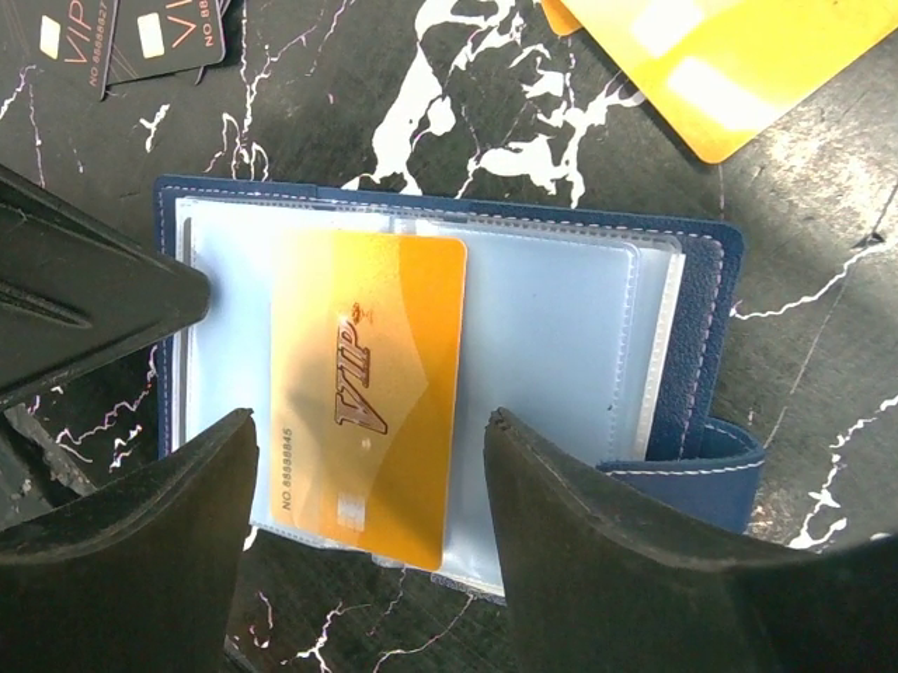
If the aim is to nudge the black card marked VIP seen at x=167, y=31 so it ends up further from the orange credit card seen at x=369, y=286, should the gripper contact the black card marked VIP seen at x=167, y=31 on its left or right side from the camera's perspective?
right
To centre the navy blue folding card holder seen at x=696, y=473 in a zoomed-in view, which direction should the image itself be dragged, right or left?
left
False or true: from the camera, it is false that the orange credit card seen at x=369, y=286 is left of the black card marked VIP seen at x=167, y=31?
true
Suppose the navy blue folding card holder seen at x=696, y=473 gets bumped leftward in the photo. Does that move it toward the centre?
yes
